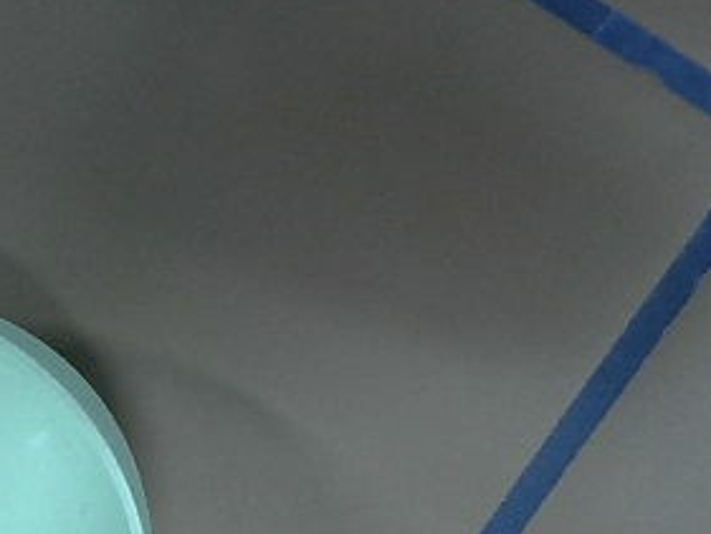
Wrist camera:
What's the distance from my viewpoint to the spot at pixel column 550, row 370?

31.6 cm

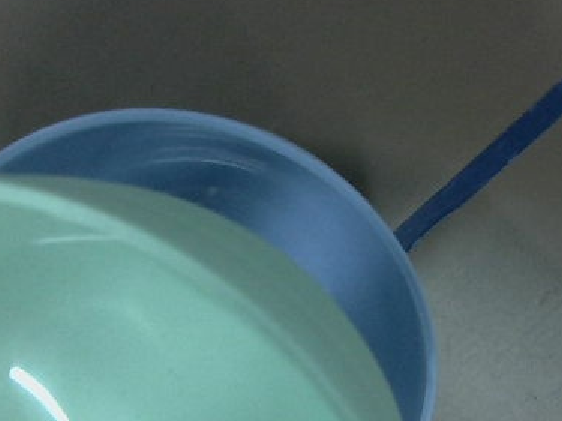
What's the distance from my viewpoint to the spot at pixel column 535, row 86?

23.3 cm

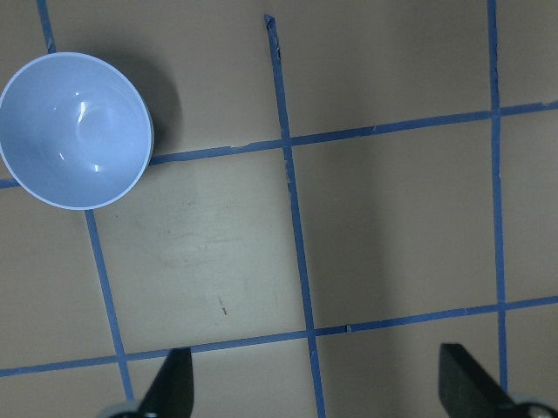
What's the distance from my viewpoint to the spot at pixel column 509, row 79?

45.2 cm

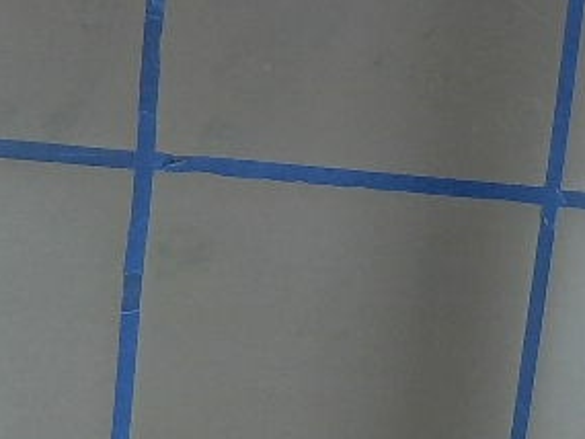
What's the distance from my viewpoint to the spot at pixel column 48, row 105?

49.9 cm

